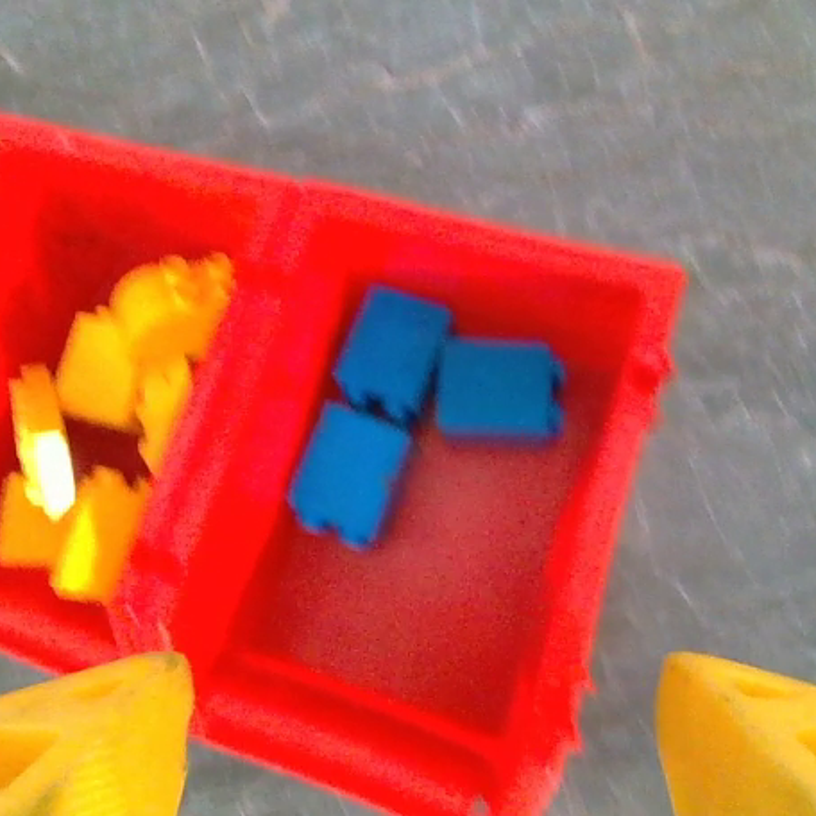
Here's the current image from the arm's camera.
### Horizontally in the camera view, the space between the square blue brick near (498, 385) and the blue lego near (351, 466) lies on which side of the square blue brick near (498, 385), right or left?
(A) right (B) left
B

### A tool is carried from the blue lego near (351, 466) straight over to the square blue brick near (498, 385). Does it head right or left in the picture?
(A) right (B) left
A

